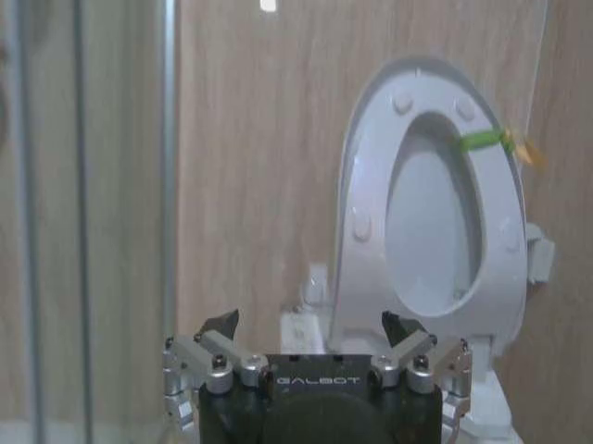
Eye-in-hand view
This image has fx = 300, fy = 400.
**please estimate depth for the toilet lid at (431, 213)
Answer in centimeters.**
About 64.2 centimeters from the camera.

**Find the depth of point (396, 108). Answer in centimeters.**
60.1 centimeters, roughly.

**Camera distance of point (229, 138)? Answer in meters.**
Approximately 0.869 meters.

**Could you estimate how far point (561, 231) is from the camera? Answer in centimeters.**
Roughly 81.7 centimeters from the viewpoint.

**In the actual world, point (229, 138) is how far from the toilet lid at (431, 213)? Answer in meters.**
Best guess: 0.560 meters.

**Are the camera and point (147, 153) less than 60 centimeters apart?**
nope

